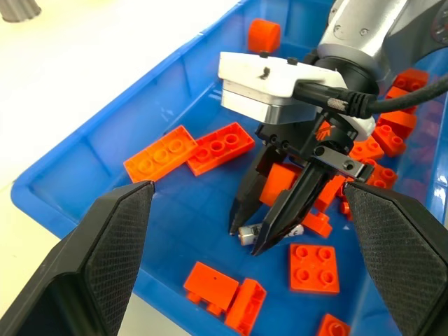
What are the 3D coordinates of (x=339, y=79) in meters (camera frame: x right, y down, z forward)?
(0.059, -0.046, 0.137)

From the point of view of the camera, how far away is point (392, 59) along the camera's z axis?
0.16 m

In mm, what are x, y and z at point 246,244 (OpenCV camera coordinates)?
(18, 53, 198)

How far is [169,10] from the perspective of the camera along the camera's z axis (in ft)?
1.46

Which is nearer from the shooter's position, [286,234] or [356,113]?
[356,113]

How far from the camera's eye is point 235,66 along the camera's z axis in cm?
12.9

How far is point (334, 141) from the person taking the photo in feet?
0.53

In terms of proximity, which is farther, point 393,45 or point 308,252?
point 308,252

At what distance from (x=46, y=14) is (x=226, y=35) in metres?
0.35

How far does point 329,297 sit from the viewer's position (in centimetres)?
17.7

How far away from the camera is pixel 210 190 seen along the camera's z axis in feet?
0.76

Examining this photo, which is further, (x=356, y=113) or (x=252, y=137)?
(x=252, y=137)

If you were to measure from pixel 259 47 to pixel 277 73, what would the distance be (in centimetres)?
25.1

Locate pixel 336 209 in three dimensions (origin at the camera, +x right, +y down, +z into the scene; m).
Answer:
(0.088, 0.030, 0.212)

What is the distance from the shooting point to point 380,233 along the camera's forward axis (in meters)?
0.08

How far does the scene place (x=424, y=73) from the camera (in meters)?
0.29

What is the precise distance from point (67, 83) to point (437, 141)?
1.244ft

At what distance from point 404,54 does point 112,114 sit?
7.89 inches

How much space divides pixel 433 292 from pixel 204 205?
0.18 m

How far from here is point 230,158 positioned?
242mm

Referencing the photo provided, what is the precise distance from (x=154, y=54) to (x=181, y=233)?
0.26 m

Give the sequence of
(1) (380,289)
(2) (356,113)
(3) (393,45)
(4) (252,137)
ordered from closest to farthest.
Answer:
(1) (380,289), (2) (356,113), (3) (393,45), (4) (252,137)

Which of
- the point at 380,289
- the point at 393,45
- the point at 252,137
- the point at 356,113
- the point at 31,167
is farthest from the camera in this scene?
the point at 252,137
